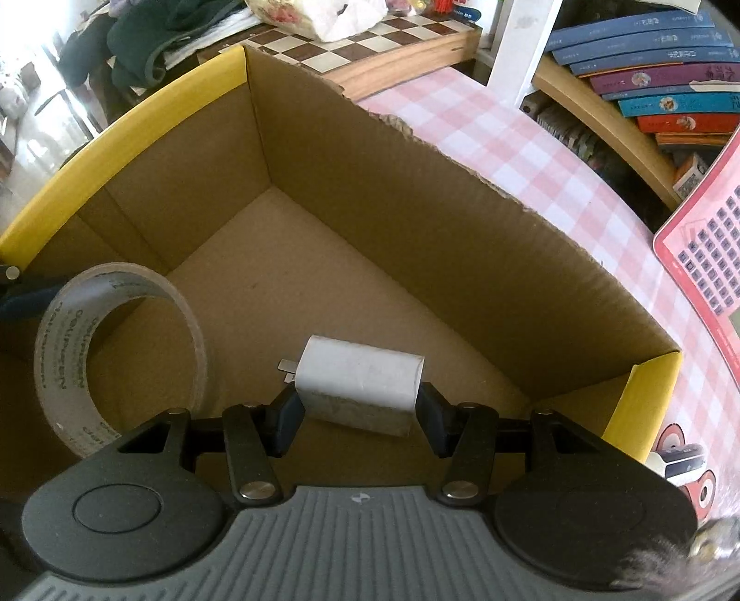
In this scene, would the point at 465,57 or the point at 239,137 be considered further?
the point at 465,57

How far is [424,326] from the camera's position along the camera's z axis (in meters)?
0.203

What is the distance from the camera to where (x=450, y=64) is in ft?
1.048

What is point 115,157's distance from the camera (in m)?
0.119

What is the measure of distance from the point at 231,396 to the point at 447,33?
0.397 meters

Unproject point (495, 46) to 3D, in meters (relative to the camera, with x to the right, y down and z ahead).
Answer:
(0.173, -0.330, 0.317)

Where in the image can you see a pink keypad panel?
(707, 258)

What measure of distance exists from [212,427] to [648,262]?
354mm

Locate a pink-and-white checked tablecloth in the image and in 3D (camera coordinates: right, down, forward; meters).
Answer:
(486, 138), at (0.117, -0.155, 0.273)

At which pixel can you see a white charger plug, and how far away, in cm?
(361,383), 12.2 cm

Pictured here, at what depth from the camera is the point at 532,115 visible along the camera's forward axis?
32.8 cm

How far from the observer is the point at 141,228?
0.539 ft

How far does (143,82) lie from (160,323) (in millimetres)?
295

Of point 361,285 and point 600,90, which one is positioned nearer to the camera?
point 361,285

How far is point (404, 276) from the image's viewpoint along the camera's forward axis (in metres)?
0.190

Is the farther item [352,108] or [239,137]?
[239,137]

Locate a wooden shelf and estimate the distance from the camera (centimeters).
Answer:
[596,115], 25.5 centimeters

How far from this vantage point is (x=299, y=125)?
154mm

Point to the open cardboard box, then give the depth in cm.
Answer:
[416, 222], 14.4 cm

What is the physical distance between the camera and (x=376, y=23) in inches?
10.08

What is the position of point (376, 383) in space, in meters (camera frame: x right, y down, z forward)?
(0.007, 0.027, 0.122)

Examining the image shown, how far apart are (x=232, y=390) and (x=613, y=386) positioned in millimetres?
194

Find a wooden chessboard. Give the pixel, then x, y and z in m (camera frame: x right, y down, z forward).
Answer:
(370, 39), at (0.011, -0.254, 0.254)
